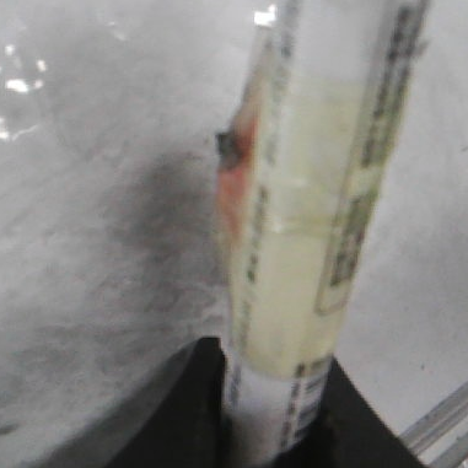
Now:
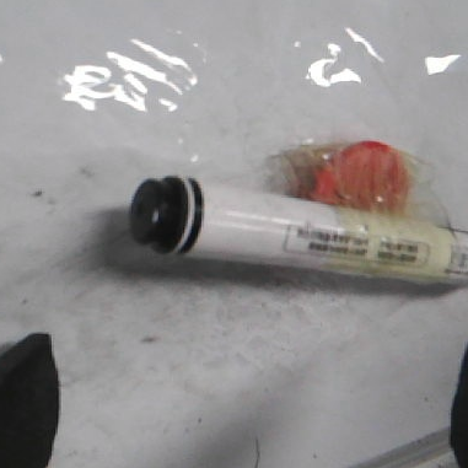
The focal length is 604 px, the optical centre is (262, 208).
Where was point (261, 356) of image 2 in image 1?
hidden
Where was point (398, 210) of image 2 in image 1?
moved
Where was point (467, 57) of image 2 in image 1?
out of view
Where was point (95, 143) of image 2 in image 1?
out of view
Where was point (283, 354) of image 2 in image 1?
hidden
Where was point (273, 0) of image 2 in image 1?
out of view
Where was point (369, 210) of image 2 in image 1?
moved
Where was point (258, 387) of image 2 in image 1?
hidden
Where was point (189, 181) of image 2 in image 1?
moved
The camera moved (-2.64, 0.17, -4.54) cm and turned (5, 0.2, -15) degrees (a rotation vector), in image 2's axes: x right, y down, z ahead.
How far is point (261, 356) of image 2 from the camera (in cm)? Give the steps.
Same point in image 1: hidden, so can't triangulate
Depth by eye ≈ 16.4 cm
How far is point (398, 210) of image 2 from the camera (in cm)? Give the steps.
Same point in image 1: it moved, so can't triangulate
Depth by eye ≈ 15.4 cm
